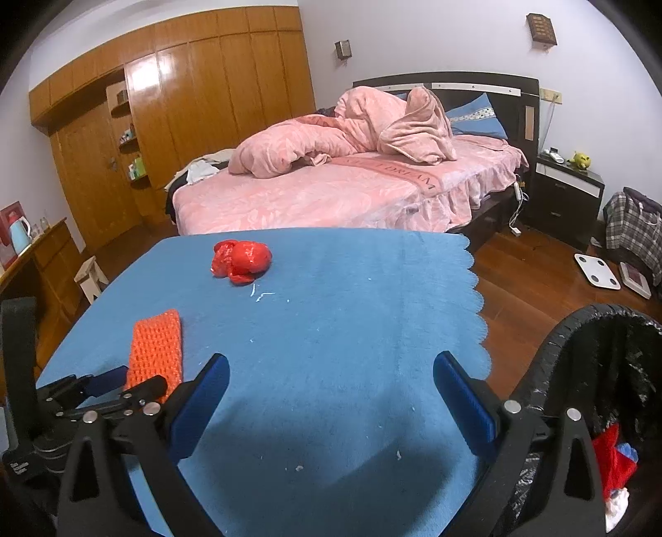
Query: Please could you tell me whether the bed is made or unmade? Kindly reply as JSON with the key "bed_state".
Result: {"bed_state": "unmade"}
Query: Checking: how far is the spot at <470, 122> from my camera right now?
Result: approx. 1.3 meters
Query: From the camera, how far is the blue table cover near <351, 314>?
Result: approx. 0.2 meters
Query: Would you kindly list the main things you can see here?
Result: I can see a table with a blue cover, a crumpled red item, an orange textured cloth, a bed with pink bedding, a dark nightstand, a lined trash bin, a white scale and wooden wall panels.
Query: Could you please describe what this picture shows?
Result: A pair of dark robot grippers with blue pads reaches over a blue-covered table in a bedroom, with an unmade bed and wooden paneling behind it.
